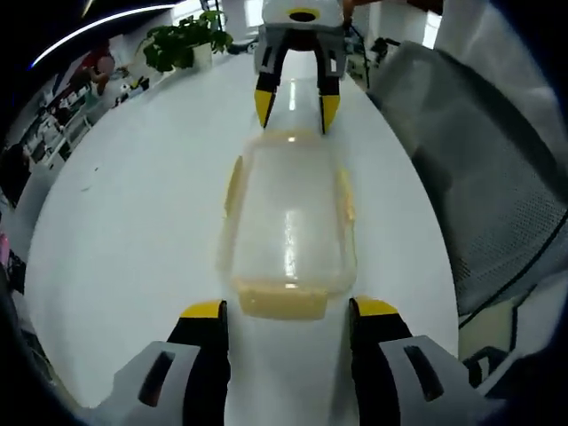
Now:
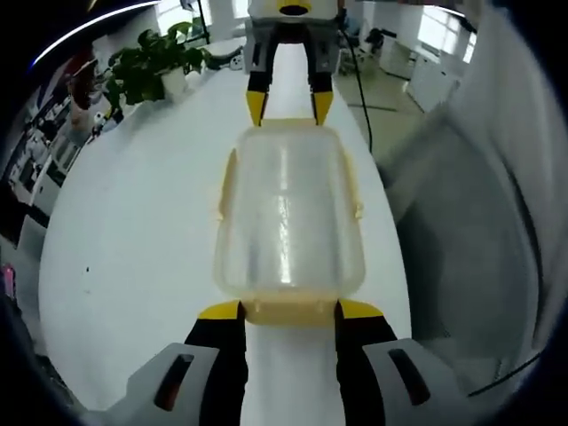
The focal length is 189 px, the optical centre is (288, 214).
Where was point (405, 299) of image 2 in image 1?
[405, 158]
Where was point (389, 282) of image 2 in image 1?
[385, 143]
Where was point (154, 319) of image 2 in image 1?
[153, 176]
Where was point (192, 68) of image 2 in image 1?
[217, 47]
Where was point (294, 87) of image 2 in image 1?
[301, 60]
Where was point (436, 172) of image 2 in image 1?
[409, 82]
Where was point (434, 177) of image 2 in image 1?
[408, 86]
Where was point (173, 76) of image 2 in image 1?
[203, 48]
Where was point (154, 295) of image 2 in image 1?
[162, 158]
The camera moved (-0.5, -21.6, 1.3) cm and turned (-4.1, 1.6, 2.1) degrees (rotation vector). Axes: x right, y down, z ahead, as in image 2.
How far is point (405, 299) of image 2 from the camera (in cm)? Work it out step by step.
Match in image 1: (405, 158)
Lens distortion: too large to triangulate
Estimated depth ≈ 20.2 cm
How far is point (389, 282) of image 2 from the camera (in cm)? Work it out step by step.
Match in image 1: (385, 143)
Lens distortion: too large to triangulate
Estimated depth ≈ 21.4 cm
